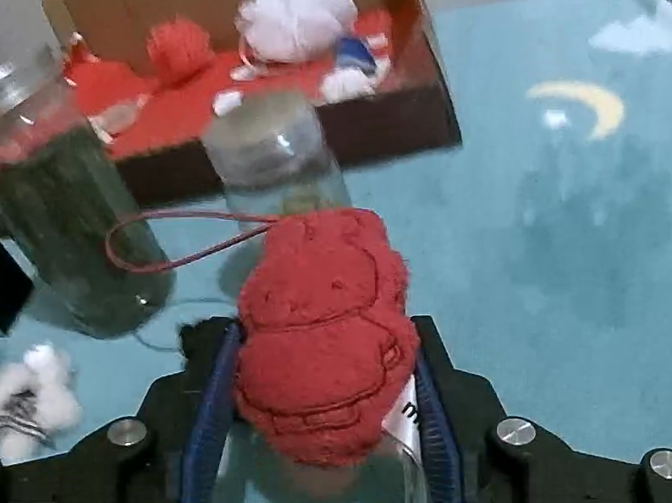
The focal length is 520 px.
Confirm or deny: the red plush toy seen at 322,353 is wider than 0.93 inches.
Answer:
yes
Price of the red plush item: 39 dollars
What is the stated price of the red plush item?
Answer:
The stated price of the red plush item is 39 dollars.
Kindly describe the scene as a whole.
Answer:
A dark gripper with blue inner pads grasps a soft red item that has stitched lines and a loop of red cord. Behind it, jars stand on a light blue surface beside an open box containing red and white items. A crescent moon design is visible on the surface to the right.
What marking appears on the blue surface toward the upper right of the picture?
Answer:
A pale yellow crescent moon
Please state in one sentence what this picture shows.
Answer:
A gripper holds a red plush item with a cord loop above a light blue surface, with jars and an open box of soft items nearby.
